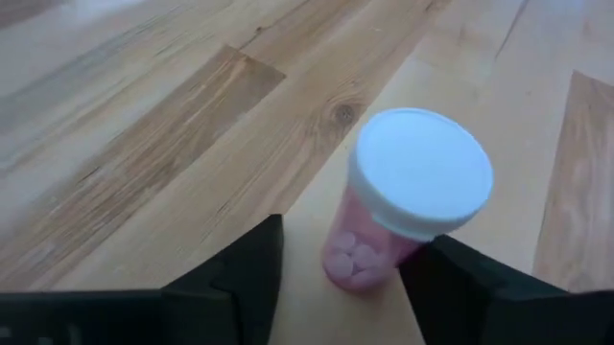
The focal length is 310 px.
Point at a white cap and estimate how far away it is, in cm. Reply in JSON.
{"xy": [420, 169], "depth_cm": 6.0}
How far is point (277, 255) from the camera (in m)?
0.09
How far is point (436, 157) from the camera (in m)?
0.06
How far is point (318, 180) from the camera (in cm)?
12.7
